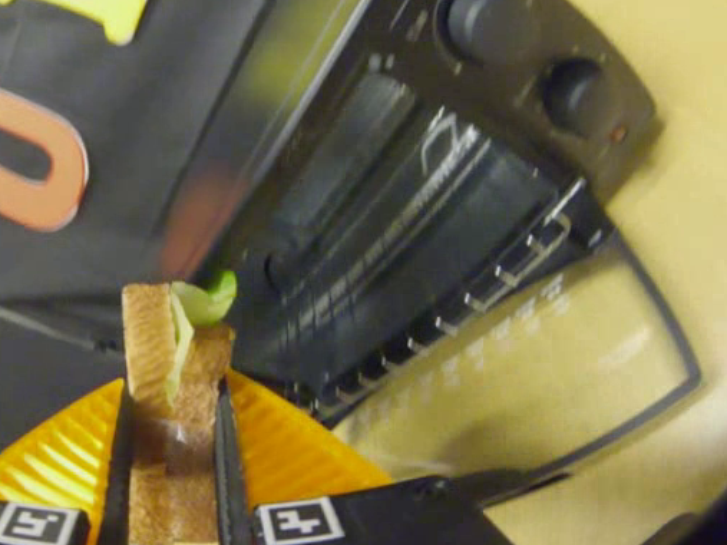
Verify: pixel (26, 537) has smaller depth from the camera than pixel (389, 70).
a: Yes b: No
a: Yes
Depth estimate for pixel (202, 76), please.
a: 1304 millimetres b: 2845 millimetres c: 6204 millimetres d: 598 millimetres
d: 598 millimetres
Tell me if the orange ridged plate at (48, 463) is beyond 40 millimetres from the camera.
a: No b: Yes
b: Yes
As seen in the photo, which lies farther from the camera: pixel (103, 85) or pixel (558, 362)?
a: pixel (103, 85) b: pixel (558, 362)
a: pixel (103, 85)
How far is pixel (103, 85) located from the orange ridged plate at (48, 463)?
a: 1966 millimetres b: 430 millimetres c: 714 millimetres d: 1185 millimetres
c: 714 millimetres
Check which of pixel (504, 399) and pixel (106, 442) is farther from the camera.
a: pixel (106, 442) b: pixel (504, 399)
b: pixel (504, 399)
